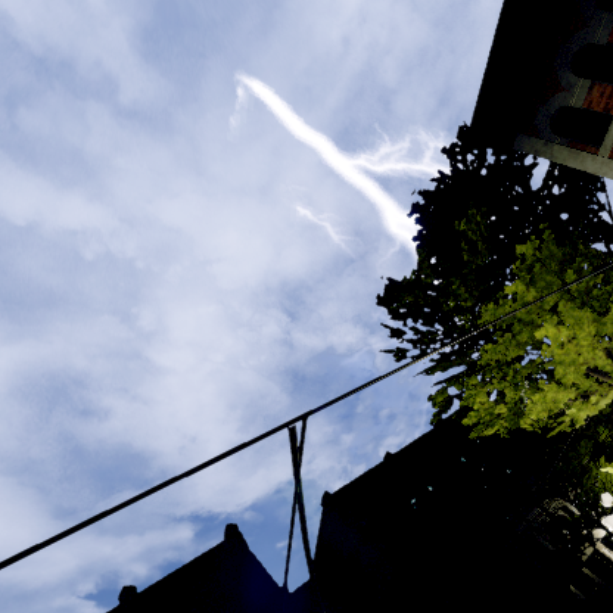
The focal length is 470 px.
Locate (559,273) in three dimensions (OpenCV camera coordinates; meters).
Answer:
(4.75, -0.56, 8.68)

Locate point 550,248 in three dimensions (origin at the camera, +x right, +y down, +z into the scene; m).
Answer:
(4.88, -1.08, 9.32)

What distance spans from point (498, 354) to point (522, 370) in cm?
64

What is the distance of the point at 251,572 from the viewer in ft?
67.1

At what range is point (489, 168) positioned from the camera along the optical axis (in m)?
20.5

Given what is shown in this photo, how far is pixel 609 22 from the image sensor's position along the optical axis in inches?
334

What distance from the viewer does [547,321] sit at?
8.42 m

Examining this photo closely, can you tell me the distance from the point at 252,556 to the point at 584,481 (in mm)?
15867

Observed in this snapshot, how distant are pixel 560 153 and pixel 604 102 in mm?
1031

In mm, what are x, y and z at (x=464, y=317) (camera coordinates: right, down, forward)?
(3524, 322, 10255)

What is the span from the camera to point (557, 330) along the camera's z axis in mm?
8423

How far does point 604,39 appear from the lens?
28.1 feet

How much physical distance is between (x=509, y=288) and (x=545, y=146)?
296 centimetres

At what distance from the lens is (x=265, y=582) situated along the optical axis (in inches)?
789

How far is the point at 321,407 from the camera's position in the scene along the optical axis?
281 centimetres

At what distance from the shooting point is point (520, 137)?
32.5ft

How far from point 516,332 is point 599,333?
1454mm
